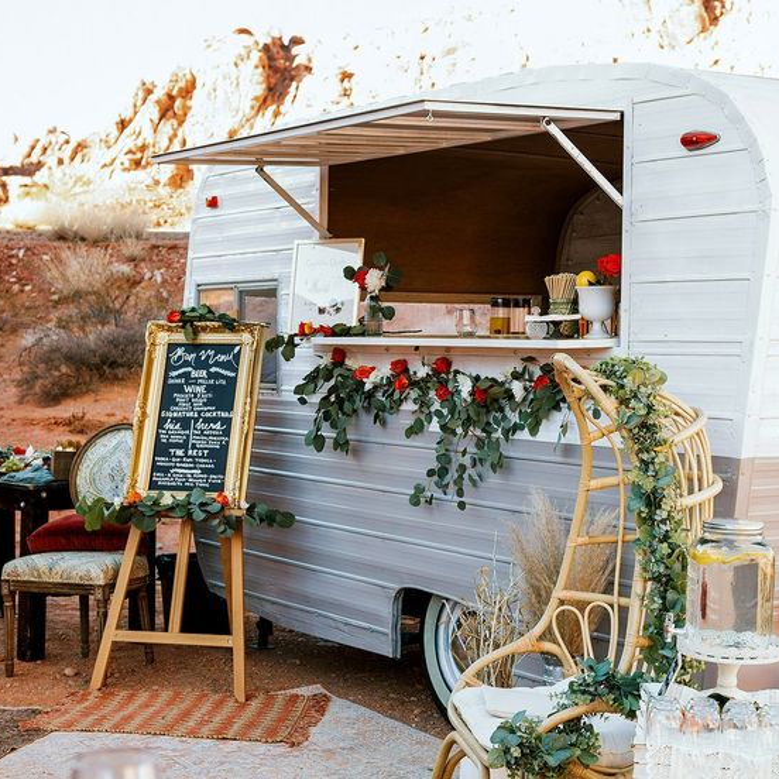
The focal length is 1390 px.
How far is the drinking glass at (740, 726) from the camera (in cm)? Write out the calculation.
Endpoints: (739, 700), (739, 752)
Real span ≈ 11.9 cm
Apparent span = 752 - 700 = 52 px
Distance from the camera = focal length × real span / apparent span = 1390 × 11.9 / 52 = 318.1 cm
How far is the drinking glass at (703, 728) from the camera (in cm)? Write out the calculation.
Endpoints: (700, 696), (700, 753)
Real span ≈ 13.3 cm
Apparent span = 753 - 696 = 57 px
Distance from the camera = focal length × real span / apparent span = 1390 × 13.3 / 57 = 324.3 cm
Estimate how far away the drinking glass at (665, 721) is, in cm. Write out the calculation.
Endpoints: (662, 696), (662, 746)
Real span ≈ 11.8 cm
Apparent span = 746 - 696 = 50 px
Distance from the camera = focal length × real span / apparent span = 1390 × 11.8 / 50 = 328.0 cm
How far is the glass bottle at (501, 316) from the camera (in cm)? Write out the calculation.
Endpoints: (500, 296), (500, 335)
Real span ≈ 16.9 cm
Apparent span = 335 - 296 = 39 px
Distance from the camera = focal length × real span / apparent span = 1390 × 16.9 / 39 = 602.3 cm
